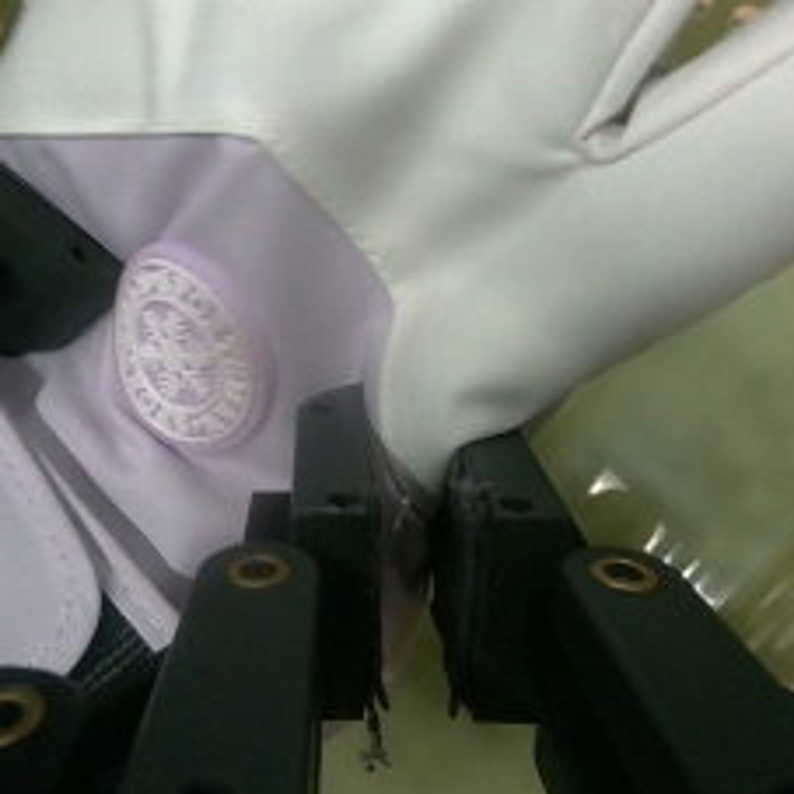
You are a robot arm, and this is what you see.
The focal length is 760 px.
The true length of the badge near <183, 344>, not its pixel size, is 2.6 cm.
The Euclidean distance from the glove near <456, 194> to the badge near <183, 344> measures 3.9 cm.
